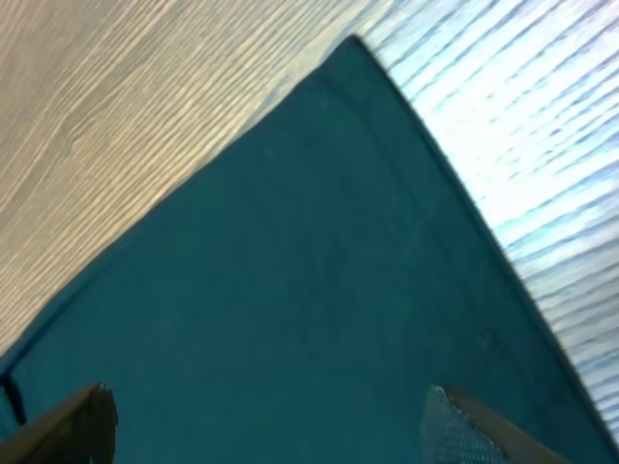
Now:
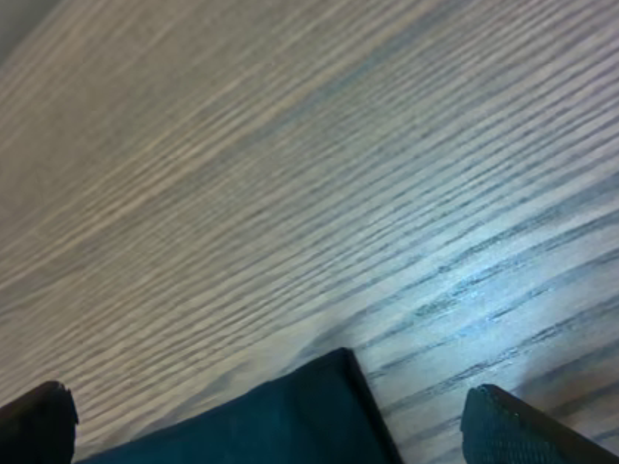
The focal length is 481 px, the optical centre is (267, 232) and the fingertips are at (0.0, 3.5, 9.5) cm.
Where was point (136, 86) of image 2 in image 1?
out of view
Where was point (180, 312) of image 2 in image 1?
[231, 61]
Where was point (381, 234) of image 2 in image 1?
out of view
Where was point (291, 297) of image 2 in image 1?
[312, 18]
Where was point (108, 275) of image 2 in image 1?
[168, 56]
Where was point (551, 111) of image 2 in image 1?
out of view
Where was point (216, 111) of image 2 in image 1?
out of view
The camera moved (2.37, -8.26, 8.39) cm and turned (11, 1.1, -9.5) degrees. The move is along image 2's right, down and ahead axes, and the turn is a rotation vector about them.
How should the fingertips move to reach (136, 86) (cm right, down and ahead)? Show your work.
Match in image 1: out of view, so can't triangulate
Depth by eye ≈ 25.1 cm
Right of the camera = (x - centre x) × depth / focal length = (136 - 267) × 25.1 / 481 = -6.8 cm
Down from the camera = (y - centre y) × depth / focal length = (86 - 232) × 25.1 / 481 = -7.6 cm
Offset = (right, down, depth) - fingertips = (-6.8, -7.6, 25.1) - (0.0, 3.5, 9.5) = (-6.8, -11.1, 15.6) cm
Between the fingers? no
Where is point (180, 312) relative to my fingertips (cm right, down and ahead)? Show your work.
Match in image 1: (231, 61)
Lens distortion: small
Corrected for the turn = (231, 61) rotated by (-11, -1.1, 9.5) degrees = (244, 155)
Shift in y = 155 - 312 = -157 px
Pixels from centre = 155 - 232 = -77 px
Depth = (focal length × move down - pixels from centre × move ahead) / shift = (481 × (-8.26) - (-77) × 8.39) / (-157) = (-3973.06 - (-646.03)) / (-157) = -3327.03 / (-157) = 21.2 cm
Right of the camera = (x - centre x) × depth / focal length = (180 - 267) × 21.2 / 481 = -3.8 cm
Down from the camera = (y - centre y) × depth / focal length = (312 - 232) × 21.2 / 481 = 3.5 cm
Offset = (right, down, depth) - fingertips = (-3.8, 3.5, 21.2) - (0.0, 3.5, 9.5) = (-3.8, 0.0, 11.7) cm
Between the fingers? no
